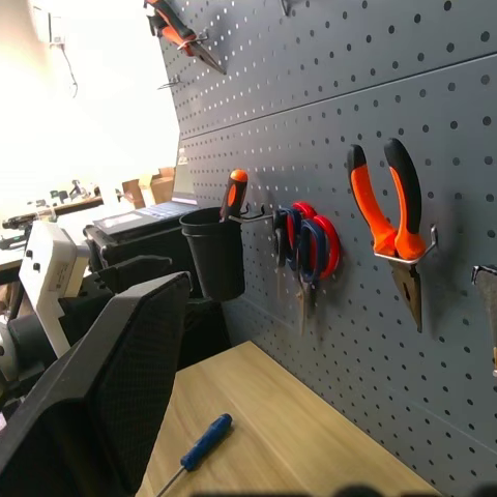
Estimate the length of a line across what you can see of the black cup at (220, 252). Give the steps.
Actual size ≈ 6.5 cm
Edge pixels: (194, 261), (241, 245)
Size in the image = √((241 − 194)² + (261 − 245)²) = 50 px
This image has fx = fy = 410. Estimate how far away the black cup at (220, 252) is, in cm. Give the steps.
Depth = focal length × actual size ÷ size in the image = 410 × 6.5 ÷ 50 = 53.3 cm
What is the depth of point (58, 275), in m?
0.263
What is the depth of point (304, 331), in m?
0.533
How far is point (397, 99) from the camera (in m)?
0.288
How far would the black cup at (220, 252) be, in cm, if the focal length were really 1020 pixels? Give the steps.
Depth = focal length × actual size ÷ size in the image = 1020 × 6.5 ÷ 50 = 132.6 cm
